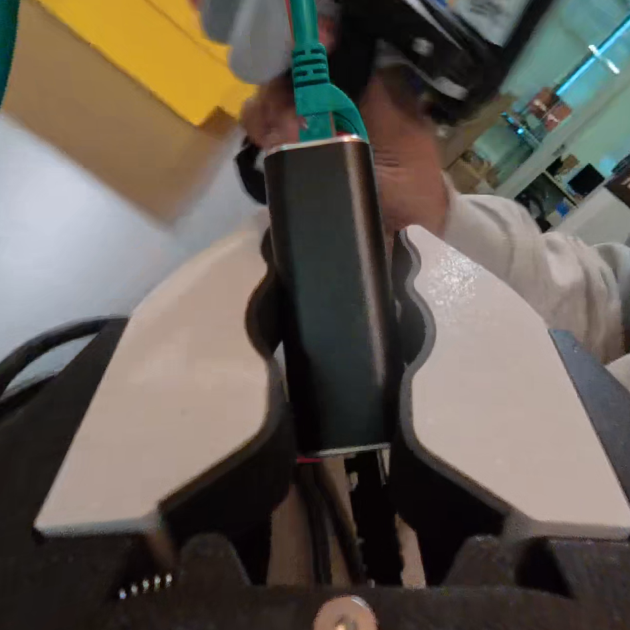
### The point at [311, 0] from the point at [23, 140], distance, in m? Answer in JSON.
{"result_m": 0.196}

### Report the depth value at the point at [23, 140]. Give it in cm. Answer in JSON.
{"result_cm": 25.6}

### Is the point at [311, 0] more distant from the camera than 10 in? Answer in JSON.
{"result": false}

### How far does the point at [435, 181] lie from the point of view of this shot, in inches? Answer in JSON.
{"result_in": 10.1}

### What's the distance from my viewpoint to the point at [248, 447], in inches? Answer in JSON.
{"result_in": 2.9}

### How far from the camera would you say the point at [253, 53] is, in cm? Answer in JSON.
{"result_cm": 18.4}

